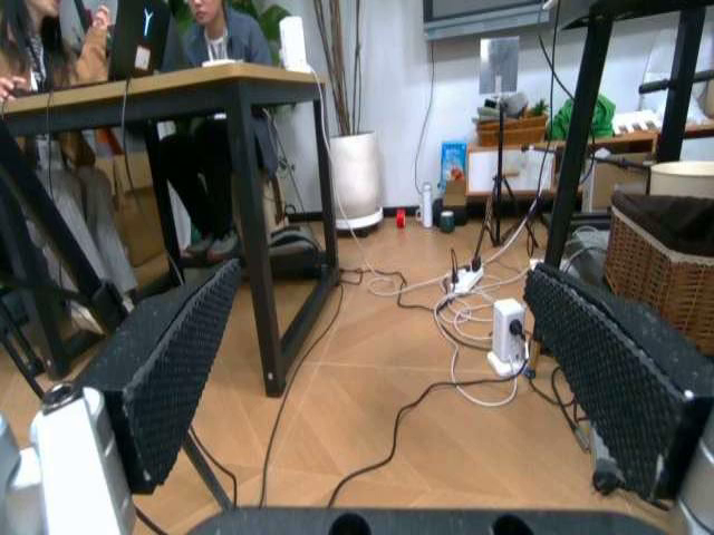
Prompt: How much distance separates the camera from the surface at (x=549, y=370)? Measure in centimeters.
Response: About 109 centimeters.

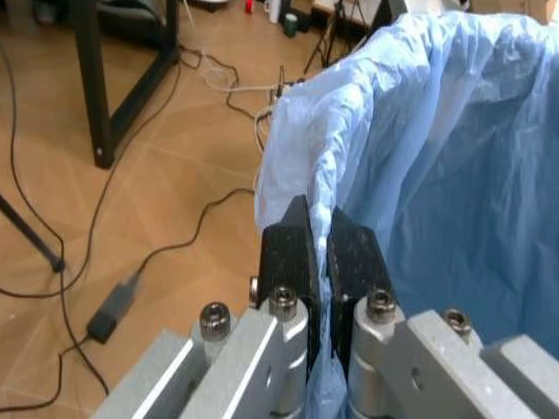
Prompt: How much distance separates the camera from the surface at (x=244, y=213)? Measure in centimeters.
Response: About 125 centimeters.

